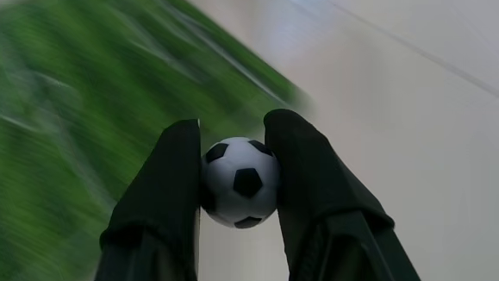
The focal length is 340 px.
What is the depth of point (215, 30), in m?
0.234
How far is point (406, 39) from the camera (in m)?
0.250
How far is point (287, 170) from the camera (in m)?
0.074
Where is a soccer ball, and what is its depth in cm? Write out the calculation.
Pixel: (239, 182)
Edges: (240, 137), (240, 227)
Span in pixels = 227 - 137 = 90 px
True span ≈ 2.1 cm
Distance = focal length · true span / span in pixels = 340 · 2.1 / 90 = 7.9 cm
